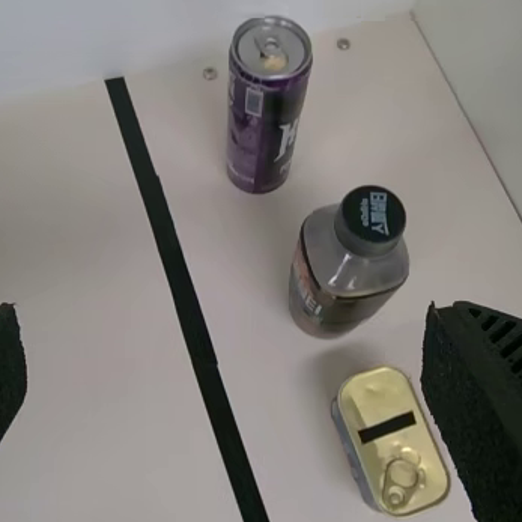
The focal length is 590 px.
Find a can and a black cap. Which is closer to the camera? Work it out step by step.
Can: at (270, 57), depth ≈ 39.3 cm
Black cap: at (370, 218), depth ≈ 33.9 cm
Depths: 33.9 < 39.3
Closer: black cap
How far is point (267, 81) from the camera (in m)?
0.388
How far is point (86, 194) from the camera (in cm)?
51.3
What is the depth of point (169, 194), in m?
0.519
